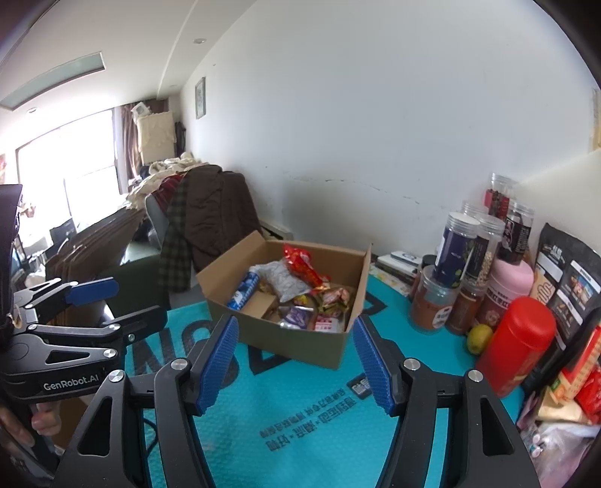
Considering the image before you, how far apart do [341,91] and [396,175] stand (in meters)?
0.323

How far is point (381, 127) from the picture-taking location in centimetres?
52.8

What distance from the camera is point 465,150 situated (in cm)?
37.0

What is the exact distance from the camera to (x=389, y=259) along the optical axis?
572mm

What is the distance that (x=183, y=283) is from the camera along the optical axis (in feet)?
2.643

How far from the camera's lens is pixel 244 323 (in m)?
0.333

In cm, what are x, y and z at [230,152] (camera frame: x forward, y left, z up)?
(134.9, 43.2, 67.3)

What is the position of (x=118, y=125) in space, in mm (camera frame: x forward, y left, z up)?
(2096, 2479, 1819)

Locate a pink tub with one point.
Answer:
(507, 289)

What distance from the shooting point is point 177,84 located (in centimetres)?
187.7

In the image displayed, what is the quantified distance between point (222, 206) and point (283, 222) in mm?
303

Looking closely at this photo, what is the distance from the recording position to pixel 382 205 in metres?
0.616

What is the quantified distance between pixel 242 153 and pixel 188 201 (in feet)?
1.876

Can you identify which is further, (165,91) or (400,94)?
(165,91)

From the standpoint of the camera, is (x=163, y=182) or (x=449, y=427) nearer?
(x=449, y=427)

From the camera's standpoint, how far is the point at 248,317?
32.0 cm

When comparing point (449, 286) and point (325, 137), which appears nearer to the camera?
point (449, 286)

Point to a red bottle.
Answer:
(514, 345)

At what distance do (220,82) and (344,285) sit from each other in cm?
157.4
